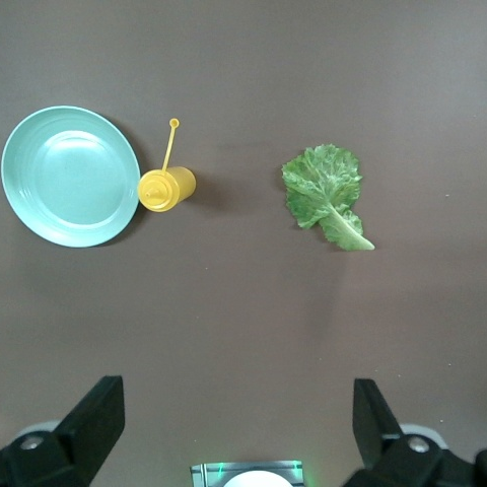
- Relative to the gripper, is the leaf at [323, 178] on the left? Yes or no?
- no
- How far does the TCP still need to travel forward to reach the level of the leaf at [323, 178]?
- Ignoring sideways offset, the leaf at [323, 178] is ahead of the fingertips along the gripper's pointing direction by 41.6 cm.
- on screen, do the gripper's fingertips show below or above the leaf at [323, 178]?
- The gripper's fingertips appear below the leaf at [323, 178] in the image.
